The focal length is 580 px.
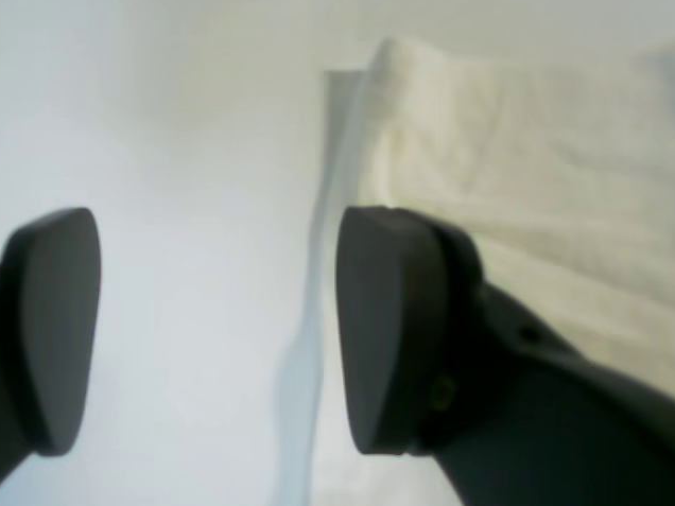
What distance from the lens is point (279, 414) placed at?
0.631 ft

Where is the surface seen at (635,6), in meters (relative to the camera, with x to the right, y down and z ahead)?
(0.105, -0.089, 0.234)

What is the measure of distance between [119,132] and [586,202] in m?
0.17

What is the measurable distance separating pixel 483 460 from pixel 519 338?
0.73 inches

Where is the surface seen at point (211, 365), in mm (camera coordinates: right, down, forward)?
(-44, 40, 198)

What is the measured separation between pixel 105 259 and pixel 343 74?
0.384ft

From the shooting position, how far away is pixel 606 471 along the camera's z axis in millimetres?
68

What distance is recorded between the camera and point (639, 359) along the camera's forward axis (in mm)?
198

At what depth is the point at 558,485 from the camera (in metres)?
0.07

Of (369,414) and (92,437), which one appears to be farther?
(92,437)

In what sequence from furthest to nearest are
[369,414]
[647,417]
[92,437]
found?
[92,437] > [369,414] > [647,417]

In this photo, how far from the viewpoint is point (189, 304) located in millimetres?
205

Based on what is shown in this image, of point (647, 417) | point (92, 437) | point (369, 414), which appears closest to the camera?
point (647, 417)

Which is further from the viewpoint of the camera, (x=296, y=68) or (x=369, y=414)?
(x=296, y=68)

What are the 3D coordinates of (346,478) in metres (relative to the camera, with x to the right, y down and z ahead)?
(0.002, 0.073, 0.186)

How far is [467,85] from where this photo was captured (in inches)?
8.88

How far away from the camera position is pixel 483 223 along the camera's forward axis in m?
0.21

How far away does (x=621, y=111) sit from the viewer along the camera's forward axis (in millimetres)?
221

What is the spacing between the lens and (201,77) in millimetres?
234

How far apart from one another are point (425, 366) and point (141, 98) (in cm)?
19.2

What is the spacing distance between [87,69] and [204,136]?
6.5 cm

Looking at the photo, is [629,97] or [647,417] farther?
[629,97]
